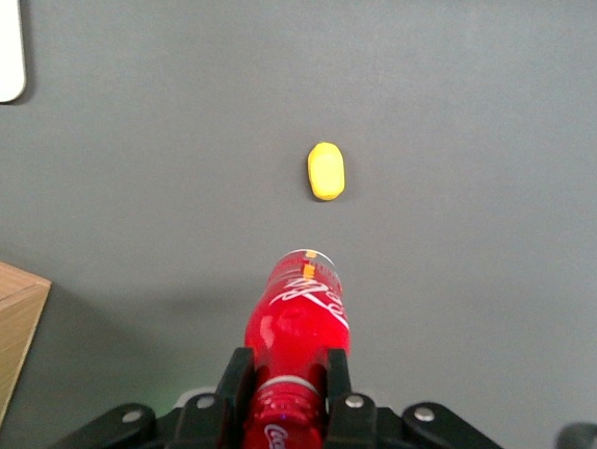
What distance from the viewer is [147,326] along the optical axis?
64.3cm

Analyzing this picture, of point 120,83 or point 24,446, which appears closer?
point 120,83

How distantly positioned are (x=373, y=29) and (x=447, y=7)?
10.9cm

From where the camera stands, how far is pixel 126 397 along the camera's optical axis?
2.183 feet

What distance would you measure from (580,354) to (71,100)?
0.909m

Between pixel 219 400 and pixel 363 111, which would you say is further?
pixel 363 111

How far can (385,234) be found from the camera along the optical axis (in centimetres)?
62.1

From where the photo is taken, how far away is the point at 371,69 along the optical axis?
1.888 ft

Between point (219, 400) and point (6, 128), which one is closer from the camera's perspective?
point (219, 400)

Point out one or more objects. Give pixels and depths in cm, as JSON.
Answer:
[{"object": "bottle", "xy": [295, 337], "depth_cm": 16.5}]

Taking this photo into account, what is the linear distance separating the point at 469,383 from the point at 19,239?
30.05 inches

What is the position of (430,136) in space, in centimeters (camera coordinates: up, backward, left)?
(13.0, -59.5, -19.7)

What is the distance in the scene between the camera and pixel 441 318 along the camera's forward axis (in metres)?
0.650

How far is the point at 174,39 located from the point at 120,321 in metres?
0.433

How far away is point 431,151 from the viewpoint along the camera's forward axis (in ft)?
1.965

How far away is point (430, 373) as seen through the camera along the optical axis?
66.8cm

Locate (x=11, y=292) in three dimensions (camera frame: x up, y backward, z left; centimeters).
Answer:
(-9.4, -55.7, 39.5)

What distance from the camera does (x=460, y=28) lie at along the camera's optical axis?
56.7 centimetres
